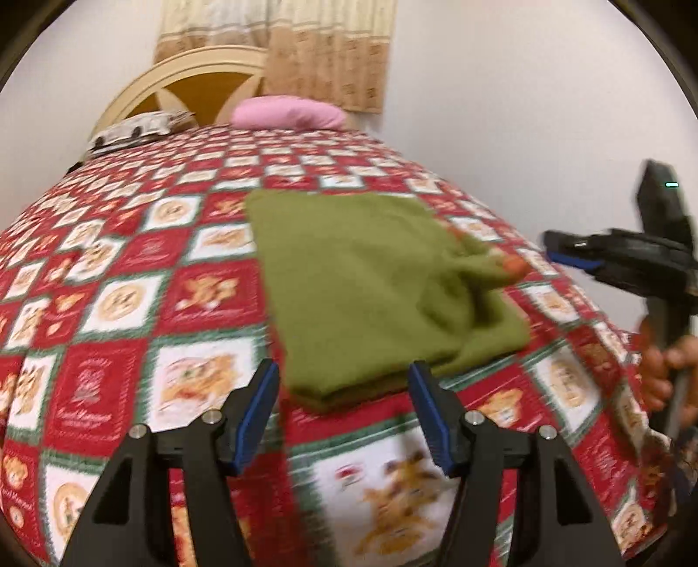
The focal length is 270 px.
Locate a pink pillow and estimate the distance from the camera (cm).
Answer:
(288, 114), 91.8 cm

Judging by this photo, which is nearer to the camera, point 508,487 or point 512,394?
point 508,487

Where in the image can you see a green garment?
(362, 279)

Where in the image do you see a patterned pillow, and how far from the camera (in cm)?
(140, 129), 79.2 cm

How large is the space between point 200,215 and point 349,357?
0.278 metres

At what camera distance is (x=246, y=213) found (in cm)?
30.5

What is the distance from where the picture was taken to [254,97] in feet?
3.667

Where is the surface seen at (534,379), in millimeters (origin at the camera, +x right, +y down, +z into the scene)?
(151, 64, 162)

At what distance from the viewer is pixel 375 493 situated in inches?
3.91

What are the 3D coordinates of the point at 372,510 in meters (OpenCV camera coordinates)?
(0.014, 0.097, 0.092)

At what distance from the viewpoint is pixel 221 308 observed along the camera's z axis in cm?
18.5

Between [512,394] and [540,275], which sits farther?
[540,275]

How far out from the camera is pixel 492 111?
0.996m

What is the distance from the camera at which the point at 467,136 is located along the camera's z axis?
1.213 m

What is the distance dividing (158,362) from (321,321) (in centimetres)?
11.1

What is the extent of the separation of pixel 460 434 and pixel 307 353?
0.095m

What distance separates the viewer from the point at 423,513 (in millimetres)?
91

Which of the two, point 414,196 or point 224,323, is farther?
point 414,196

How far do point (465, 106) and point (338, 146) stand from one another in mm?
1060

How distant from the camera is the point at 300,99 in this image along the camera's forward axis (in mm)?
972

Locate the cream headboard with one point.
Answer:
(196,74)
